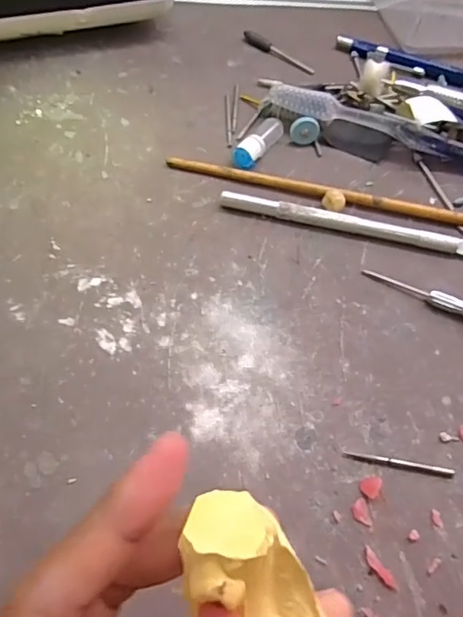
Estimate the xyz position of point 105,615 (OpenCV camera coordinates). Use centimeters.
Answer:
(-3.2, 7.7, 13.6)

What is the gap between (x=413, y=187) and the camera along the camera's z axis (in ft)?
0.93

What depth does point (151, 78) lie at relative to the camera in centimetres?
31.1

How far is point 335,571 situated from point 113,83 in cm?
27.2

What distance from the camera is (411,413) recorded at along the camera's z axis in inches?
8.54

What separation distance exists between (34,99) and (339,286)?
19.7cm

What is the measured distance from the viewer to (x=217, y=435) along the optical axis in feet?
0.67

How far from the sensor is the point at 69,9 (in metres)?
0.29

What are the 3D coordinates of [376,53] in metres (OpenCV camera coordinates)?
(0.091, -0.161, 0.335)

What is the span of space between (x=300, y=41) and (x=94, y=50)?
133 millimetres

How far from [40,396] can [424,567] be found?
150 mm

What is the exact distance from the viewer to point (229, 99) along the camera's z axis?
0.31 m

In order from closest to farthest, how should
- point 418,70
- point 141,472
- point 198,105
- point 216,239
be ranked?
point 141,472
point 216,239
point 198,105
point 418,70

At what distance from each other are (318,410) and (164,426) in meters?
0.06

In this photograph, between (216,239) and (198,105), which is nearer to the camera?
(216,239)

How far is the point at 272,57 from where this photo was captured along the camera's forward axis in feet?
1.09

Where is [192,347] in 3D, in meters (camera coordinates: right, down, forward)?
(-0.016, 0.016, 0.221)

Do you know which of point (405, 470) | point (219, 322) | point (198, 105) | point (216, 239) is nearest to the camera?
point (405, 470)

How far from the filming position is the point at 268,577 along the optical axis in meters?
0.12

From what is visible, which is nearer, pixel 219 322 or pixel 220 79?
pixel 219 322

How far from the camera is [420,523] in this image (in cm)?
19.5

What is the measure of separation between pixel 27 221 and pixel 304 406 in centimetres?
15.1
